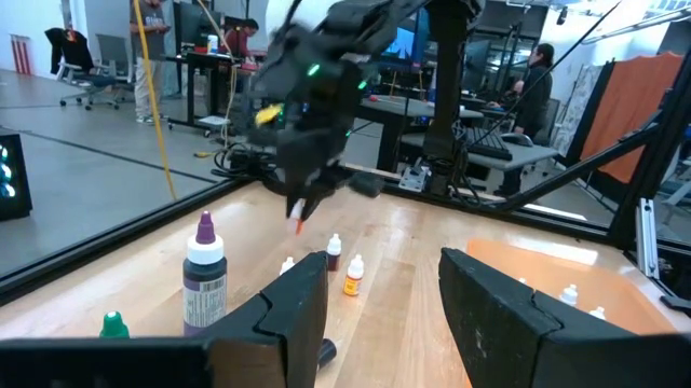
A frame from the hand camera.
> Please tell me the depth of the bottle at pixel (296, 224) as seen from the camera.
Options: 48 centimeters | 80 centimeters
48 centimeters
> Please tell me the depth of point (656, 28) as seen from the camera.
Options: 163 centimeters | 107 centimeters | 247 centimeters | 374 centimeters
374 centimeters
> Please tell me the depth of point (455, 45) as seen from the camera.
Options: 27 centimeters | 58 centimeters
58 centimeters
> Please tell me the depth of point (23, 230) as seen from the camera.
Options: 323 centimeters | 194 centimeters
194 centimeters
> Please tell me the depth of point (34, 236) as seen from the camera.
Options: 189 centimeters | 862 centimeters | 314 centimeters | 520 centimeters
189 centimeters
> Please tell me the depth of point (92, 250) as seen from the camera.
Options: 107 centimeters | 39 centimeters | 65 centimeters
39 centimeters
